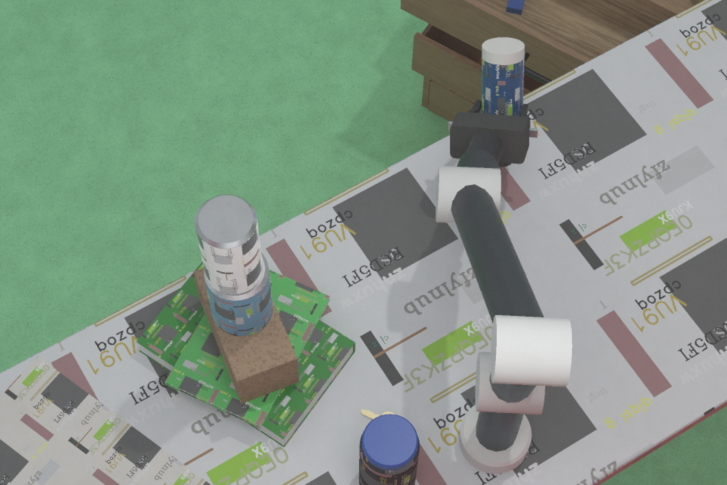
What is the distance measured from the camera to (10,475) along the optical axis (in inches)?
67.48

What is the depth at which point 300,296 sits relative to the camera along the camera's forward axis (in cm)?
178.3

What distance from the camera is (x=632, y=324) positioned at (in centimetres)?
181.5

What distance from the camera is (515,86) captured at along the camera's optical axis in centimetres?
182.0

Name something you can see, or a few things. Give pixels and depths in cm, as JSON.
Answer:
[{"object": "jar", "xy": [388, 452], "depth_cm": 157.6}]

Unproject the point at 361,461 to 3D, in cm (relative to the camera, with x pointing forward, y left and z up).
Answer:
(161.1, 0.2, -25.3)

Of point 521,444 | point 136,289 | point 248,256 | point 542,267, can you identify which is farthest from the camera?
point 136,289

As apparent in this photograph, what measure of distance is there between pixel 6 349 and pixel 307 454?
1.145m

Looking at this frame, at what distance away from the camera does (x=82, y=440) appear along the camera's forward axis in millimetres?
1735

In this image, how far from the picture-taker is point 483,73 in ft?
5.990

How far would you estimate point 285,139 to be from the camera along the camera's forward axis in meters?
2.917

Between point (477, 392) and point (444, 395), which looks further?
point (444, 395)

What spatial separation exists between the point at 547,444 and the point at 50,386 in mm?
629

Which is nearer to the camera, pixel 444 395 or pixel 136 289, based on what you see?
pixel 444 395

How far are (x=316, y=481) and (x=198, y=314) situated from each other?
0.862ft

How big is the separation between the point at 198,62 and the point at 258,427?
144.6 cm

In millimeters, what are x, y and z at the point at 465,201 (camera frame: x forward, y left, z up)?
(1596, -116, 46)

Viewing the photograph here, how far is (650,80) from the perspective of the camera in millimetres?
1990
